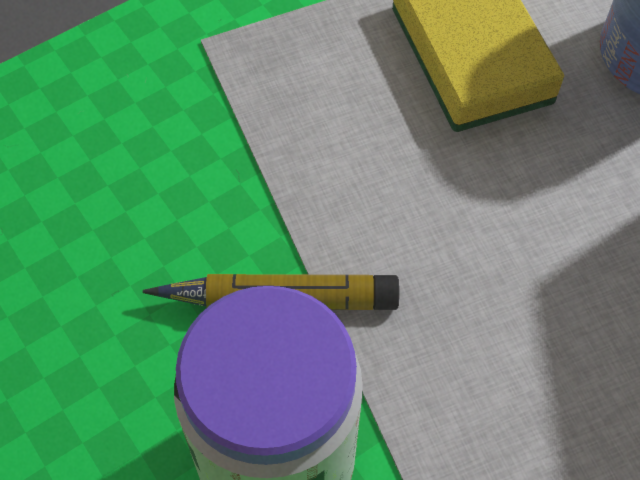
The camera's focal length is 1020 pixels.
camera to the jar seen at [269, 389] distance pls
Answer: About 360 mm
What's the spatial distance between the marker seen at [315, 285] and the jar seen at [269, 389]?
Answer: About 129 mm
Depth-wise, the spot at pixel [348, 467] or the spot at pixel [192, 310]: which comes first?
Answer: The spot at pixel [348, 467]
Does the camera see the marker seen at [315, 285] from a shorter distance than the spot at pixel [285, 316]? Return a boolean.
Answer: False
Between the spot at pixel [402, 58] and the spot at pixel [276, 469], what's closest to the camera?
Answer: The spot at pixel [276, 469]
Say the depth of the spot at pixel [507, 44].
Answer: About 546 mm
What distance separates the spot at pixel [564, 387] from the spot at pixel [402, 58]?
Answer: About 207 mm
